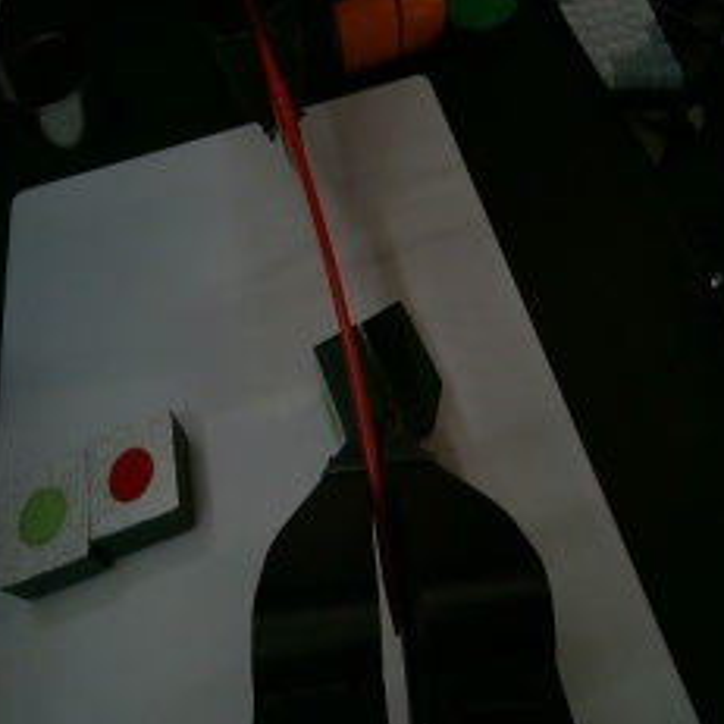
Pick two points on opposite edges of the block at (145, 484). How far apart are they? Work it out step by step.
Actual size: about 3.7 cm
Edges: (93, 490), (190, 480)
Size in the image = sqrt((190 - 93)^2 + (490 - 480)^2) = 98 px
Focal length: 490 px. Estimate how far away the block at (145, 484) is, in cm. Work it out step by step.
Distance from the camera = focal length * actual size / size in the image = 490 * 3.7 / 98 = 18.5 cm
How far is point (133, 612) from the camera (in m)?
0.192
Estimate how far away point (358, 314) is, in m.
0.236
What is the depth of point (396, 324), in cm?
19.2
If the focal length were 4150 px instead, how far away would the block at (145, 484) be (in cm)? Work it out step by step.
Distance from the camera = focal length * actual size / size in the image = 4150 * 3.7 / 98 = 156.7 cm
